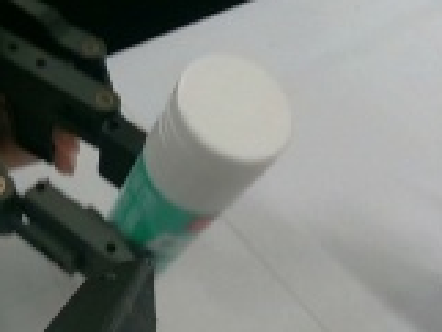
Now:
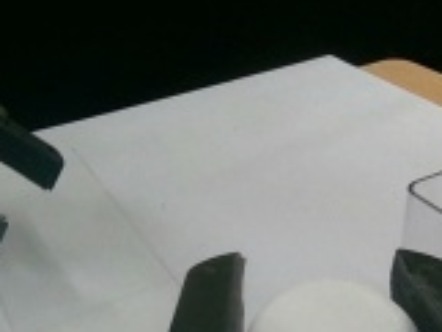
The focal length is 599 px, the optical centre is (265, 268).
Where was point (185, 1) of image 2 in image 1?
out of view
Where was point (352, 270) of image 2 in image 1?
[404, 182]
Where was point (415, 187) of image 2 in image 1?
out of view
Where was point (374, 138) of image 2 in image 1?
[423, 38]
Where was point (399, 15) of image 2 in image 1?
out of view
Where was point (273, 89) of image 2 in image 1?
out of view
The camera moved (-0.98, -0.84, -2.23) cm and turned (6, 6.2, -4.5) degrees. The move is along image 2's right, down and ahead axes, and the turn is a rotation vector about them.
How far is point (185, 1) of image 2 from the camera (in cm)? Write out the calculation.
Match in image 1: out of view, so can't triangulate
Estimated depth ≈ 104.1 cm
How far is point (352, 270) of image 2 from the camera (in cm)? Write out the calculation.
Match in image 1: (404, 182)
Lens distortion: small
Without the rotation = (404, 182) rotated by (-6, -6.2, 4.5) degrees = (340, 255)
Disparity in y = 255 - 270 = -15 px
Pixels from centre = 255 - 268 = -13 px
Depth = (focal length · move down - pixels from centre · move ahead) / disparity = (599 · (-0.84) - (-13) · (-2.23)) / (-15) = (-503.16 - 28.99) / (-15) = -532.15 / (-15) = 35.5 cm
